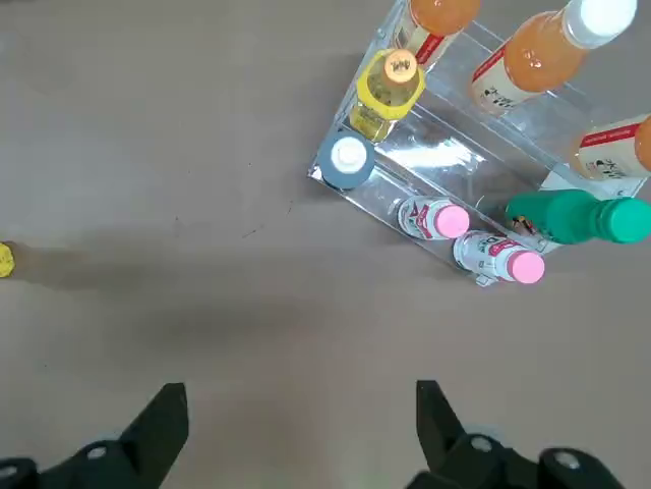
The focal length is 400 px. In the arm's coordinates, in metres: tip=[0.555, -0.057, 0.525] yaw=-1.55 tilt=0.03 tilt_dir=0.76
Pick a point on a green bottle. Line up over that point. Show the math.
Green bottle: pixel (568, 216)
Spot straight below the gripper: (328, 249)
Error right in the picture ~ 0.271 m
Error up in the picture ~ 0.058 m
Picture right, in the arm's axes = (cos(yaw), sin(yaw)) = (cos(-1.55), sin(-1.55)) = (0.021, -1.000)
Picture up, in the arm's axes = (-sin(yaw), cos(yaw)) = (1.000, 0.021)
Move = error right * picture right + error up * picture up = 0.271 * (0.021, -1.000) + 0.058 * (1.000, 0.021) = (0.064, -0.270) m
Goal = tip + move = (0.555, -0.057) + (0.064, -0.270) = (0.619, -0.327) m
Length of the move = sqrt(0.064**2 + (-0.270)**2) = 0.277 m
Lined up to begin with (within 0.02 m)? 0.277 >= 0.02, so no
